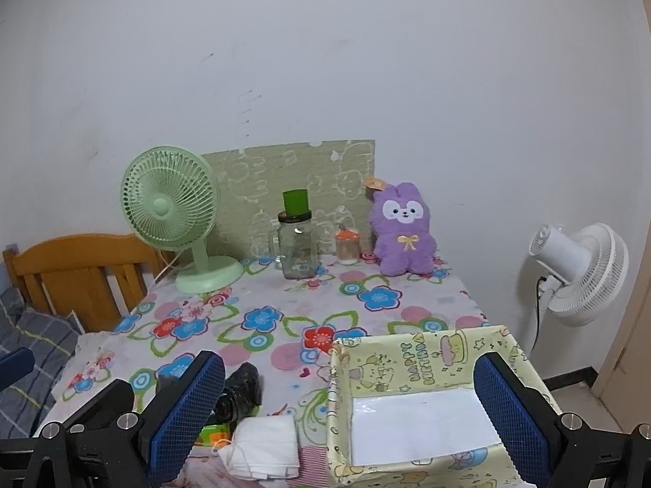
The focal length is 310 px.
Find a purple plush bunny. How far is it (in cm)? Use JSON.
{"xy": [400, 213], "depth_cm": 66.6}
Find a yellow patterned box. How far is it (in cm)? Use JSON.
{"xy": [372, 366], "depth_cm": 32.5}
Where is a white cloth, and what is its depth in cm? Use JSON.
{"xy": [262, 451], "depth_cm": 25.5}
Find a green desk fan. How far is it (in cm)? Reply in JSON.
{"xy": [169, 193], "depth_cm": 49.4}
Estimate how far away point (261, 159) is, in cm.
69.8
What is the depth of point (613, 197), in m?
0.744
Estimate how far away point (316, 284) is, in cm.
64.7
